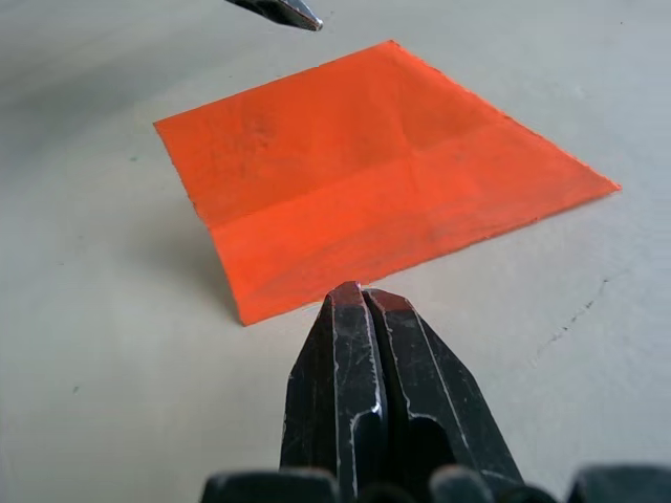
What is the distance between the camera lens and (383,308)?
0.08m

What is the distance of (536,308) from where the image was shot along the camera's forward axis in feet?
0.41

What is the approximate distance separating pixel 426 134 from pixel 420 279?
65 millimetres

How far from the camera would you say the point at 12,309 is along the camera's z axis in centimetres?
16.5

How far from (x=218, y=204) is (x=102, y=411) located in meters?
0.08

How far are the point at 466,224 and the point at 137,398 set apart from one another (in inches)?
4.98

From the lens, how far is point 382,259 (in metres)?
0.14

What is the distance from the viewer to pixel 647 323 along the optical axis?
116mm

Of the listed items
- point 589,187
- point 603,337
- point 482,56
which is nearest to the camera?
point 603,337

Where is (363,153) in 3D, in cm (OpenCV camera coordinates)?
(1.1, -3.7, 15.9)

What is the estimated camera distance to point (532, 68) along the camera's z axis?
7.31 inches

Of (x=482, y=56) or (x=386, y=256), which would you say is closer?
(x=386, y=256)

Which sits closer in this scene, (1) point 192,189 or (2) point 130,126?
(1) point 192,189

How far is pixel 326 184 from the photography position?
148 millimetres

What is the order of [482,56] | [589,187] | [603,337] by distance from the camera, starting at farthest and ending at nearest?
[482,56] → [589,187] → [603,337]

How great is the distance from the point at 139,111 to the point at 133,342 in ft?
0.46

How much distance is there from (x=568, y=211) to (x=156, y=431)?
0.15m

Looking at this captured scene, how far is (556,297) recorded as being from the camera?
126mm

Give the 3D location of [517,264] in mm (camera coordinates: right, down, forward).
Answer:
(60, 5, 135)

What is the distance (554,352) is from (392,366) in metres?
0.07

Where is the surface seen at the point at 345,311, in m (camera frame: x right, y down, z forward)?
(0.002, 0.012, 0.077)

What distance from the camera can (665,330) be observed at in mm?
114

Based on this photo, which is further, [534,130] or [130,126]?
[130,126]
